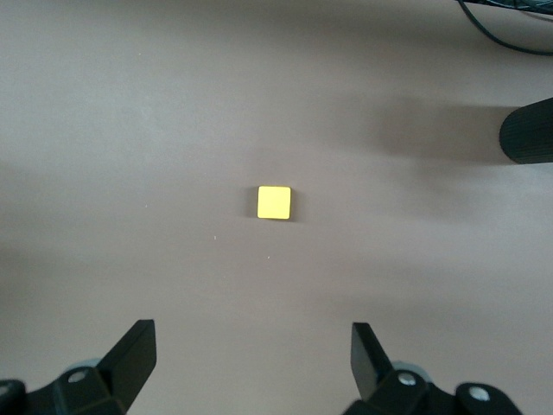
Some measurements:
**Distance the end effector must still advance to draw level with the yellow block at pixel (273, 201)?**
Approximately 36.5 centimetres.

